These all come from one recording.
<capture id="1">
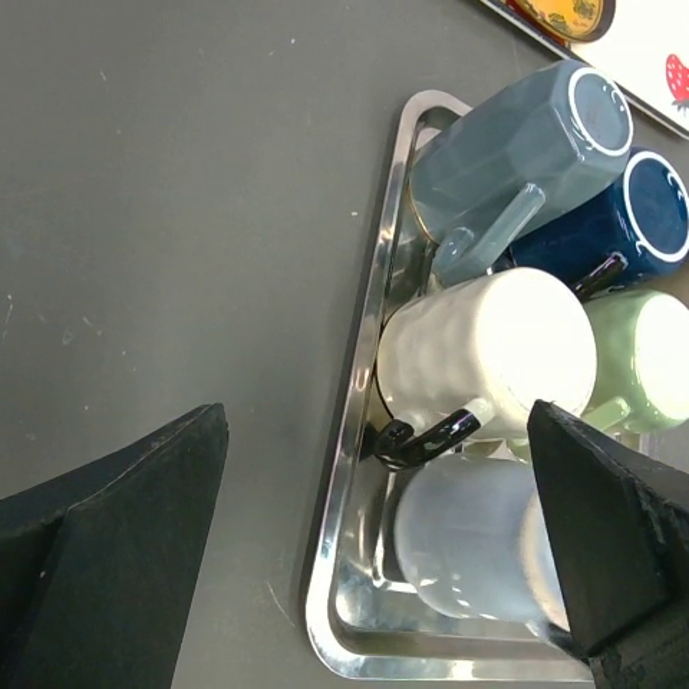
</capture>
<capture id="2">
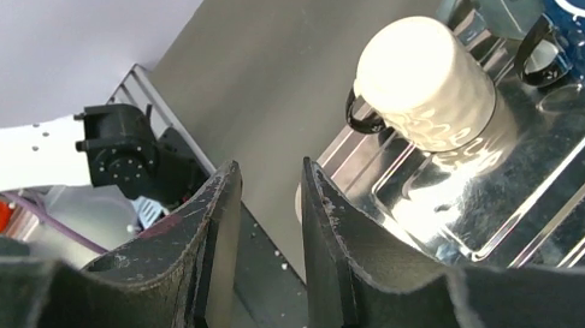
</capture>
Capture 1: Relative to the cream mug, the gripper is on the left.
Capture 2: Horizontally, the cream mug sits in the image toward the right.
